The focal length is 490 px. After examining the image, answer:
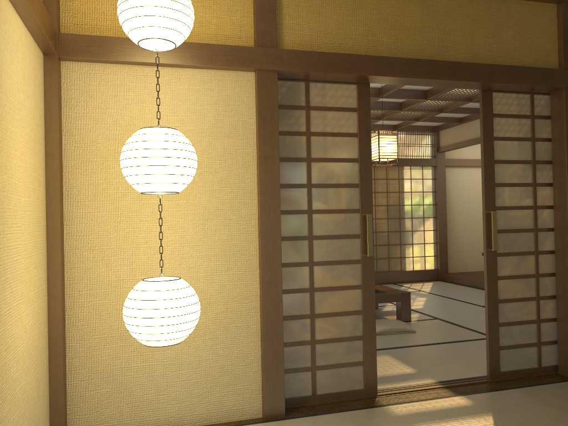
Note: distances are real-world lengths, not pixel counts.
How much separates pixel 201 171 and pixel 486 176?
86.2 inches

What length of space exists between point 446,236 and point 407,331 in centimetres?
468

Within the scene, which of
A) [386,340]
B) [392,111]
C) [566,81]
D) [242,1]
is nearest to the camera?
[242,1]

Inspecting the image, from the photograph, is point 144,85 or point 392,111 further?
point 392,111

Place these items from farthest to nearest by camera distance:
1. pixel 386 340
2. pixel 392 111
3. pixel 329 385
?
pixel 392 111
pixel 386 340
pixel 329 385

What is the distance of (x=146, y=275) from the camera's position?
299cm

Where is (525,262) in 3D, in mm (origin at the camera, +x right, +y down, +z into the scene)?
(1904, 387, 3876)

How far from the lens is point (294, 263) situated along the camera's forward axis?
3369mm

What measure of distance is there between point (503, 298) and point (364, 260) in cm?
122

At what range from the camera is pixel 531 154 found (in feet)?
12.8

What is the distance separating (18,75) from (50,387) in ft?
5.52

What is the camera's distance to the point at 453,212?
9.68 meters

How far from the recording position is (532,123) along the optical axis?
3910 millimetres

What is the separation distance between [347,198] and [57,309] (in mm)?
1977

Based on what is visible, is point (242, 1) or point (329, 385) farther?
point (329, 385)

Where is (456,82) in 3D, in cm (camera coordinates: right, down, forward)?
(124, -94, 355)

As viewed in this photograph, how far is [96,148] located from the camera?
2926 mm

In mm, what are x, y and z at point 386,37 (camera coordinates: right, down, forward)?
(717, -1225, 3444)

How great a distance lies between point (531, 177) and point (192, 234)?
106 inches

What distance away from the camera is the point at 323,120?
3.45 m

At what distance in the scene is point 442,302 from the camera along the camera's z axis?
280 inches

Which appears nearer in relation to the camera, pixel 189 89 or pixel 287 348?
pixel 189 89

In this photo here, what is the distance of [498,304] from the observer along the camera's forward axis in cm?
380
